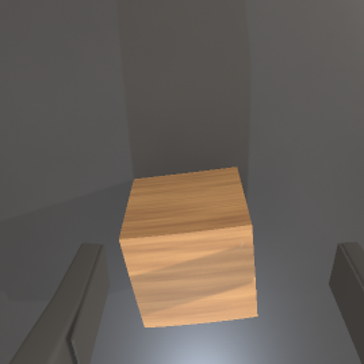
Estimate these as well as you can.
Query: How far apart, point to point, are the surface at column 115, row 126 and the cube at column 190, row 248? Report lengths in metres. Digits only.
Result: 0.065
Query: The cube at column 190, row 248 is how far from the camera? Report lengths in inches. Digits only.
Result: 5.7
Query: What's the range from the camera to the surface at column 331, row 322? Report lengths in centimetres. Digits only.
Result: 23.3
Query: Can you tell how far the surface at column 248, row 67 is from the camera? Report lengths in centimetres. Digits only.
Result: 16.2
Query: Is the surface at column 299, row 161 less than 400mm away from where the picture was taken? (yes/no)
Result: yes
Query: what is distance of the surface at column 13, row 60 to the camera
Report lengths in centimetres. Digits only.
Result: 16.1
